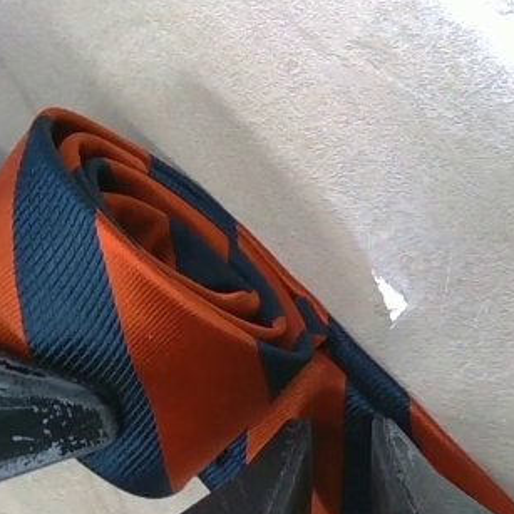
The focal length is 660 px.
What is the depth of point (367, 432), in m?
0.149
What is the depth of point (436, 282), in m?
0.144
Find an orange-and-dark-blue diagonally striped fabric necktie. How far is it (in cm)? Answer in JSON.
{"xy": [91, 263], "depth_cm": 11.2}
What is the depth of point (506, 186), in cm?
13.5
